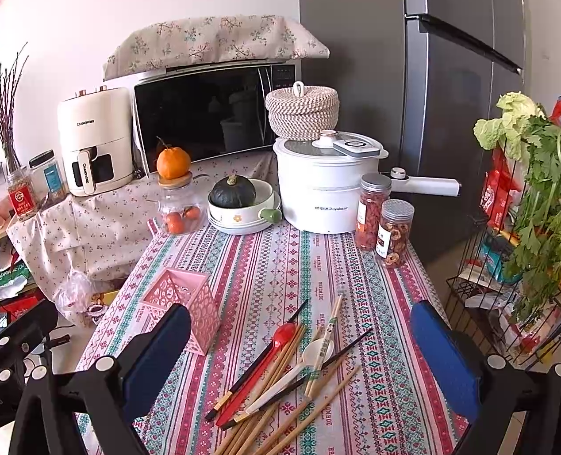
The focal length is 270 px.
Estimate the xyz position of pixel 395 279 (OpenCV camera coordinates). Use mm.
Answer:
(206, 94, 456)

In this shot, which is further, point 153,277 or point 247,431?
point 153,277

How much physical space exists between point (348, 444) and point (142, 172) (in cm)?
81.6

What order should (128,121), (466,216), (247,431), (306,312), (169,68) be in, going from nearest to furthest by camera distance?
1. (247,431)
2. (306,312)
3. (169,68)
4. (128,121)
5. (466,216)

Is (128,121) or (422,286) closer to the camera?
(422,286)

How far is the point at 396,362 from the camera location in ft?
1.031

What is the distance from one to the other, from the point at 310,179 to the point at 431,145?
368 mm

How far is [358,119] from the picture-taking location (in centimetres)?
77.7

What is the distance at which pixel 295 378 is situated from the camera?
31.5 cm

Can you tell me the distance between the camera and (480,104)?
0.639 m

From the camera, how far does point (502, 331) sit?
368 millimetres

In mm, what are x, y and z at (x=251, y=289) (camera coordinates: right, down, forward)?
(-50, 107, 466)

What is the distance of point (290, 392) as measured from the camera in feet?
0.975

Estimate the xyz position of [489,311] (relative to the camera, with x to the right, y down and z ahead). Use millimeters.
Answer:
(419, 171, 410)

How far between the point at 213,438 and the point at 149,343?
26.5 centimetres

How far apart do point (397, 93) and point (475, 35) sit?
35.9cm

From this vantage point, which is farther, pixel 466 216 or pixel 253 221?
pixel 466 216

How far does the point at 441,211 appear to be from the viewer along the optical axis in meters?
0.777

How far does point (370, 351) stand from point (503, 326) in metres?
0.305

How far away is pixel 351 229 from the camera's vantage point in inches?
22.24

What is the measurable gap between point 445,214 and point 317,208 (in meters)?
0.546

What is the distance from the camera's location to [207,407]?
28.1 cm

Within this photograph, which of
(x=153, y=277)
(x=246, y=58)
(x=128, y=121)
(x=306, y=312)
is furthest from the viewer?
(x=128, y=121)
